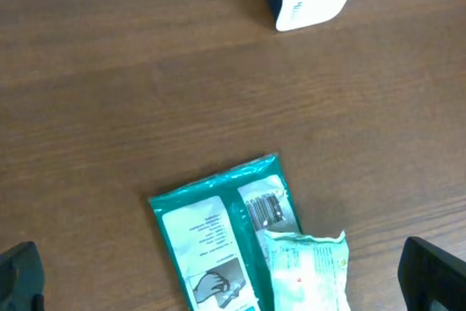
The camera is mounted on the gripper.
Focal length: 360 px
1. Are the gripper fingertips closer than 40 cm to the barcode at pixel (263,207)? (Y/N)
Y
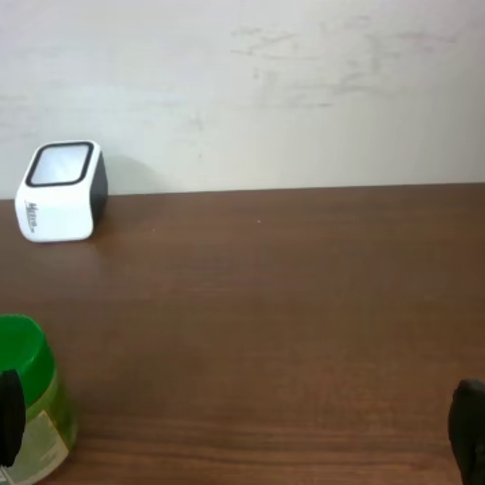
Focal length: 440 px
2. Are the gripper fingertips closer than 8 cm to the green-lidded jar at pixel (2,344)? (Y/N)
N
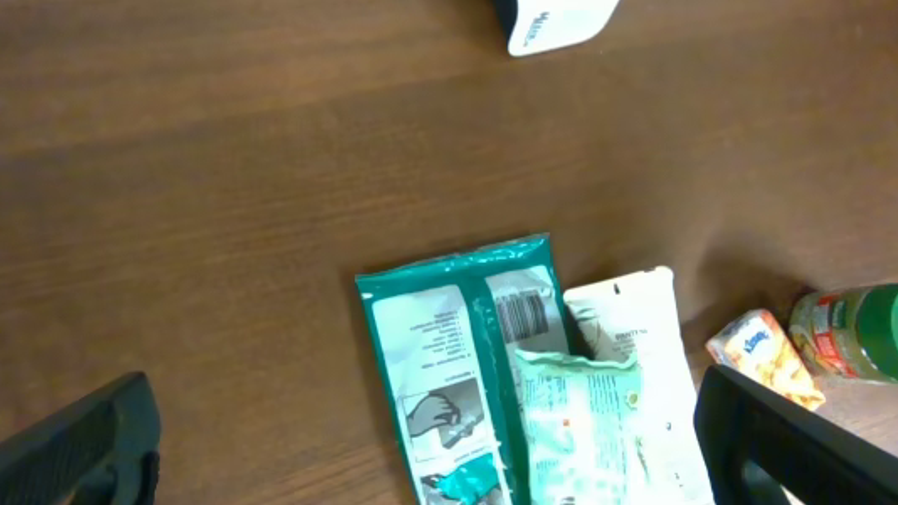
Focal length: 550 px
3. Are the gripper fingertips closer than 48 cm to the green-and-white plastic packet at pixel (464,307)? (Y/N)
Y
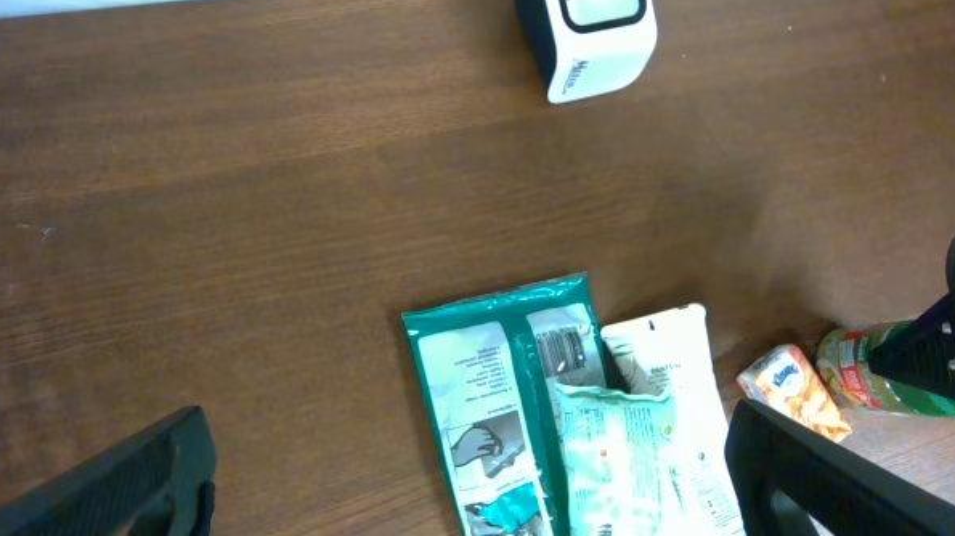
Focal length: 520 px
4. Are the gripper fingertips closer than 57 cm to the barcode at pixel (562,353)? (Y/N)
Y
